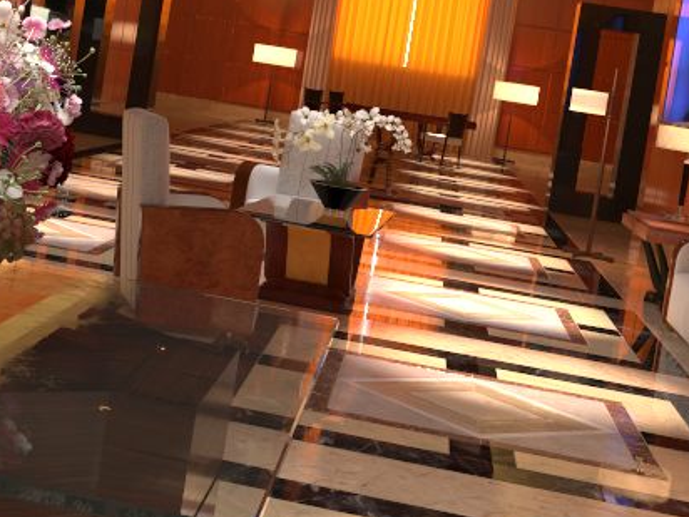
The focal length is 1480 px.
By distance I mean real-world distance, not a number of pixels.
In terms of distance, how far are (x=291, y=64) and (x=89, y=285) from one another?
83.9ft

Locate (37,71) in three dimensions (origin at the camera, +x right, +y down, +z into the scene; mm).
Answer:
(-577, -350, 2742)

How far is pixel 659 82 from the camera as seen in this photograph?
20.9 m

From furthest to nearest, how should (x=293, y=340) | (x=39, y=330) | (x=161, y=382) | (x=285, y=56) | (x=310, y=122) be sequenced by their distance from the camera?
(x=285, y=56), (x=310, y=122), (x=293, y=340), (x=39, y=330), (x=161, y=382)

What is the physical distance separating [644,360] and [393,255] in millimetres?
3084

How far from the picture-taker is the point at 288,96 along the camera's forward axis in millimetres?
29492

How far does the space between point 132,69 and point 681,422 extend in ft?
40.3

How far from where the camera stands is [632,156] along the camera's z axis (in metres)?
17.8

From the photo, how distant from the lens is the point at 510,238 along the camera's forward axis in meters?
13.9

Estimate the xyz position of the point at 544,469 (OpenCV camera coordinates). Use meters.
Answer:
(0.70, 0.74, 5.51)

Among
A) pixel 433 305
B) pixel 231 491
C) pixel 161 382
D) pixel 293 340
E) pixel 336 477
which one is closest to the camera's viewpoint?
pixel 231 491

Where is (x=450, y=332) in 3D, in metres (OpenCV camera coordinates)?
(0.55, 0.38, 8.11)

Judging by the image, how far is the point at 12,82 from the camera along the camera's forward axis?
252 centimetres

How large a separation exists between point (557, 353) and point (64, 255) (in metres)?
2.76

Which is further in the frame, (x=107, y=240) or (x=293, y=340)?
(x=107, y=240)

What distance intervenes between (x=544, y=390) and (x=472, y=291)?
9.48ft

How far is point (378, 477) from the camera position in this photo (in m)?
4.99

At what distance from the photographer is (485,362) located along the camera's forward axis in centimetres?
741

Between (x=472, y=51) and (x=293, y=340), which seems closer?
(x=293, y=340)

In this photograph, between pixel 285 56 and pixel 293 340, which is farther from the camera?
pixel 285 56

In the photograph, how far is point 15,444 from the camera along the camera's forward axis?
1.95m

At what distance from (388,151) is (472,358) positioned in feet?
56.5

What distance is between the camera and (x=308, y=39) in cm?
2917
